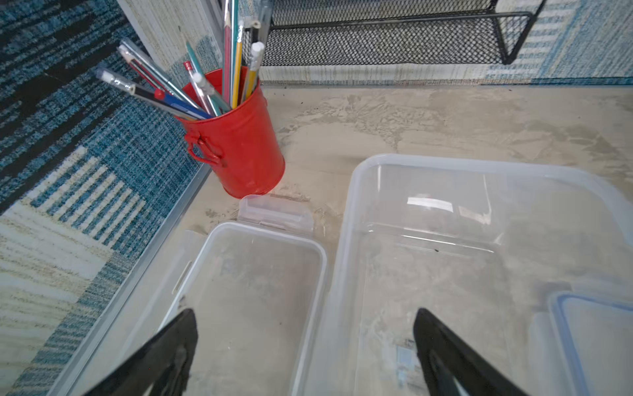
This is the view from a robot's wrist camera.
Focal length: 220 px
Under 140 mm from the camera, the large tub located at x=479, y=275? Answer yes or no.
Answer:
no
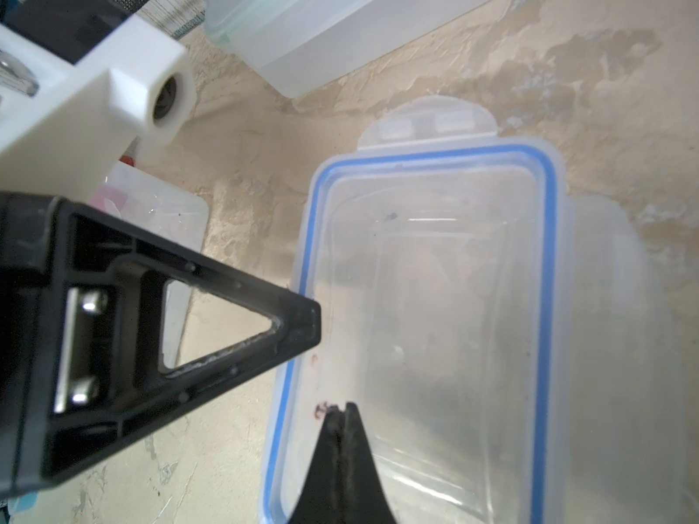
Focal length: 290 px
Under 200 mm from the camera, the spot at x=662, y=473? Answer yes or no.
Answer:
yes
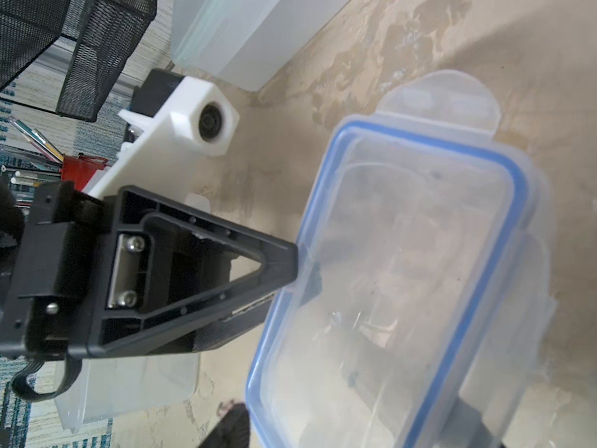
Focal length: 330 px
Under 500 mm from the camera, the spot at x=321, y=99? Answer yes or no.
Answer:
yes
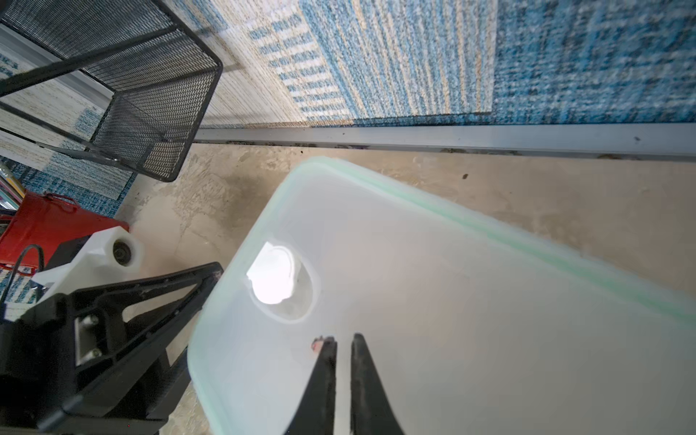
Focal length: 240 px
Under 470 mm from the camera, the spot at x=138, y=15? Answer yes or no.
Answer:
yes
